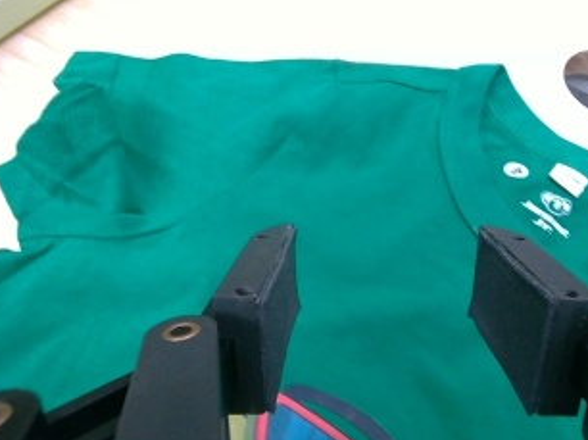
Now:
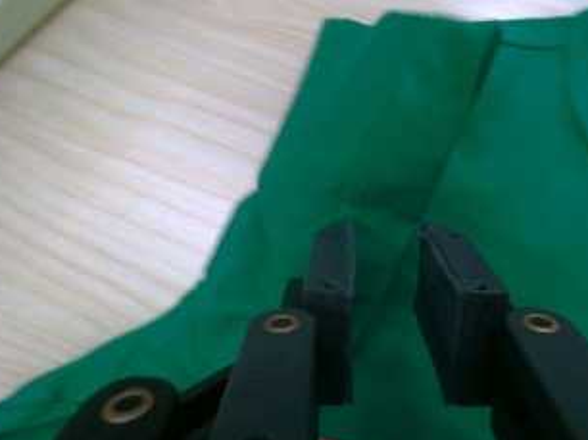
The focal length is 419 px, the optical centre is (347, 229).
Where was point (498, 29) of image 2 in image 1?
[397, 72]
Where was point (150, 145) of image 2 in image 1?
hidden
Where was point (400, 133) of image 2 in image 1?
[302, 142]
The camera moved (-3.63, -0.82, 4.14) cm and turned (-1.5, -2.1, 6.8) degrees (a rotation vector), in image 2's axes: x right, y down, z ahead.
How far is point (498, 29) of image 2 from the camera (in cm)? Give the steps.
Same point in image 1: (397, 72)
Lens distortion: small
Corrected for the turn = (397, 72) rotated by (1.5, 2.1, -6.8) degrees = (393, 53)
Disparity in x = 393 − 498 = -105 px
Pixels from centre = 393 − 347 = 46 px
Depth = (focal length × move right − pixels from centre × move ahead) ÷ disparity = (419 × (-3.63) − 46 × 4.14) ÷ (-105) = (-1520.97 − 190.44) ÷ (-105) = -1711.41 ÷ (-105) = 16.3 cm
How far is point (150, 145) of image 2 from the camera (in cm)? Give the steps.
Same point in image 1: hidden, so can't triangulate
Depth by eye ≈ 15.2 cm
